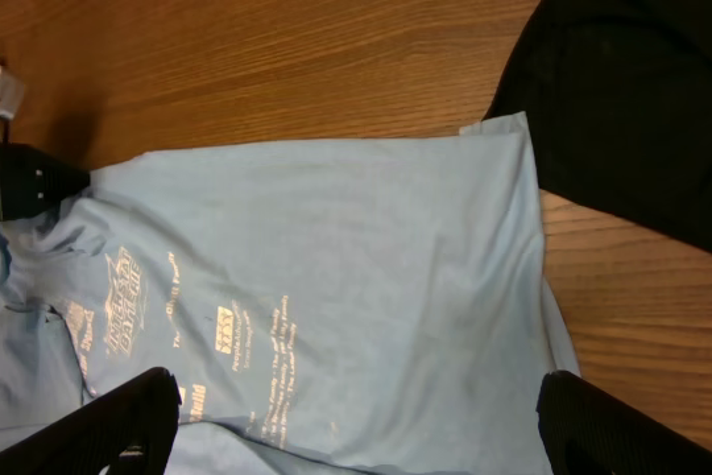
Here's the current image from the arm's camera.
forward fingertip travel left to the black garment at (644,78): 8.0 in
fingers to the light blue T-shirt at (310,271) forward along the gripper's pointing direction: 9.6 in
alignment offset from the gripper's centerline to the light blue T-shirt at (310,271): left by 1.6 in / down by 4.1 in
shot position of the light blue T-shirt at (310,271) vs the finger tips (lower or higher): higher
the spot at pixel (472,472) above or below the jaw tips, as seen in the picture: below
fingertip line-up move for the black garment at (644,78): right by 6.8 in / up by 2.0 in
